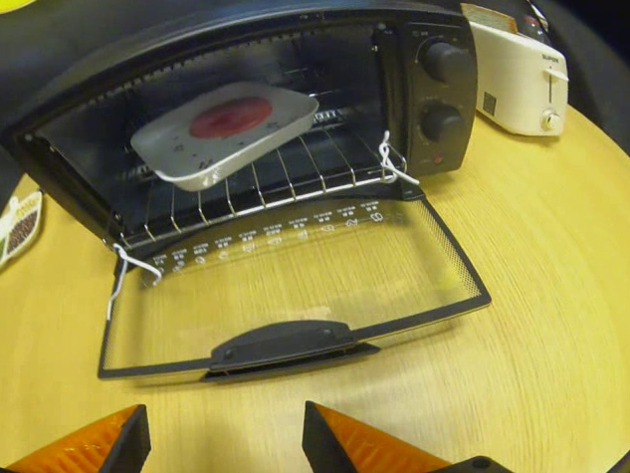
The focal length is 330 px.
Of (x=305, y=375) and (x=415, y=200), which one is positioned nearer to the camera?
(x=305, y=375)

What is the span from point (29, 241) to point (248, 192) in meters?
0.38

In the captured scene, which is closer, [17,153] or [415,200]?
[17,153]

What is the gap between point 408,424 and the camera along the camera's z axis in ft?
0.56

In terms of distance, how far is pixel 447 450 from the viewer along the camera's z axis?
15.3 centimetres

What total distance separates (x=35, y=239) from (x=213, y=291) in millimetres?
364

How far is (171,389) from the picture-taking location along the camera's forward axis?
0.20 m

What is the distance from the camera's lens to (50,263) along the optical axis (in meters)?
0.32

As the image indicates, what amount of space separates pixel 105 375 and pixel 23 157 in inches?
7.53

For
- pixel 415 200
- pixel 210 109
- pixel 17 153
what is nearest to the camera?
pixel 17 153

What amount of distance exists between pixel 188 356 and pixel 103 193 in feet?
0.56

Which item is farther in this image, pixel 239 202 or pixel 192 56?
pixel 239 202

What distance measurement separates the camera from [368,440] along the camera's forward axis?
10.3cm

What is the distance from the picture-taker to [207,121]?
11.50 inches

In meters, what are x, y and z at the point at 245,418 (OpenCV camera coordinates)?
(-0.041, 0.139, 0.183)

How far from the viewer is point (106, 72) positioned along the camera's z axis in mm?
140

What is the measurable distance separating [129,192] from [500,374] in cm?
36.0

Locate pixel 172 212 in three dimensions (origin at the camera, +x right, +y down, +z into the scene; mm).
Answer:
(-117, -26, 256)

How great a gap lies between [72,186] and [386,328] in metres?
0.25

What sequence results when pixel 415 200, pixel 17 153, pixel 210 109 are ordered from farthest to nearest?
pixel 210 109
pixel 415 200
pixel 17 153

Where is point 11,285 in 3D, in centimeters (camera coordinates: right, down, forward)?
(-43.0, 6.2, 31.4)

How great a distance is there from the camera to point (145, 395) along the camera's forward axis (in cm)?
19.8

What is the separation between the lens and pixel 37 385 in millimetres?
204
